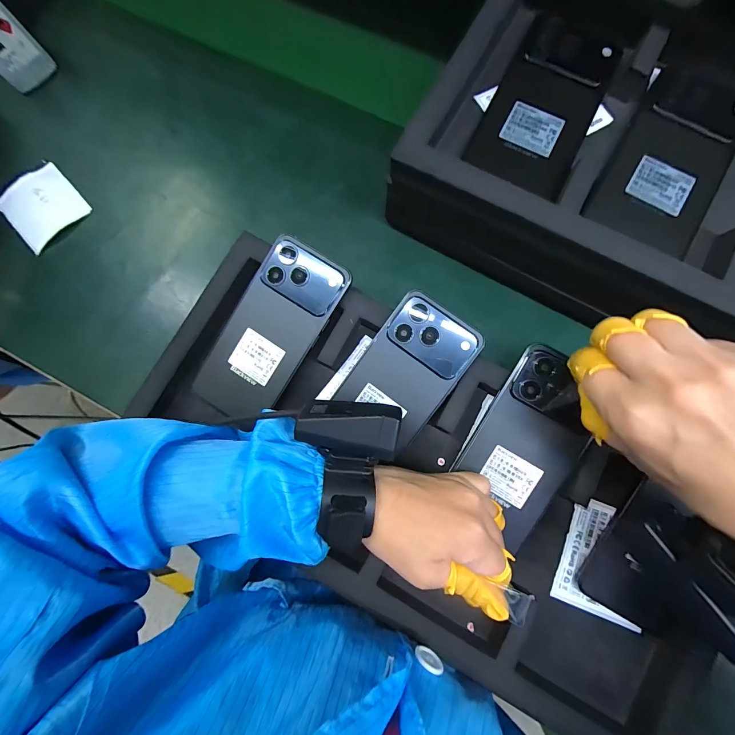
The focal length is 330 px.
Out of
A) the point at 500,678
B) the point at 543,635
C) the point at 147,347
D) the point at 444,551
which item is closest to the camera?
the point at 444,551

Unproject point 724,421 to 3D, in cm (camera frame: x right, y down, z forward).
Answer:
(16.4, 2.5, 15.2)

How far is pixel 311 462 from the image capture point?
0.766 ft

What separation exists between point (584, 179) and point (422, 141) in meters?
0.121

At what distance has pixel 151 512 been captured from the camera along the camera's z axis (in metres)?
0.199

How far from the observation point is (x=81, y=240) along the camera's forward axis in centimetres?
33.6

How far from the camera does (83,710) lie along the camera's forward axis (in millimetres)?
140

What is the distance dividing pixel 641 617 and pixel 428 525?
0.663 feet

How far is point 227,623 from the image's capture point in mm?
222

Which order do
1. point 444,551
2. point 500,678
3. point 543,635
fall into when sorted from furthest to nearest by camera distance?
1. point 543,635
2. point 500,678
3. point 444,551

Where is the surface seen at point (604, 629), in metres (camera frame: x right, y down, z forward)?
(0.189, 0.209, 0.264)

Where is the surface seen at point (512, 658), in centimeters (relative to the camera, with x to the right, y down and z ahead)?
(10.5, 21.1, 23.9)

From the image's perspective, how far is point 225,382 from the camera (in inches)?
11.55

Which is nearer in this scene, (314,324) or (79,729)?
(79,729)

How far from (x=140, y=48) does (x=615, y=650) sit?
706 mm

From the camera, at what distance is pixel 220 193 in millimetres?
346

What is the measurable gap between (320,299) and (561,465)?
0.235 metres

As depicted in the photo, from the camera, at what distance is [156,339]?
345mm

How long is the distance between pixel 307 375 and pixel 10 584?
199 mm

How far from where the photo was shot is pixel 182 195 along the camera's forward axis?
0.348 metres

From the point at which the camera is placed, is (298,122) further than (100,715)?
Yes

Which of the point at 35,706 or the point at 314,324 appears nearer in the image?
the point at 35,706

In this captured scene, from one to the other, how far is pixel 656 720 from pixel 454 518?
0.731ft
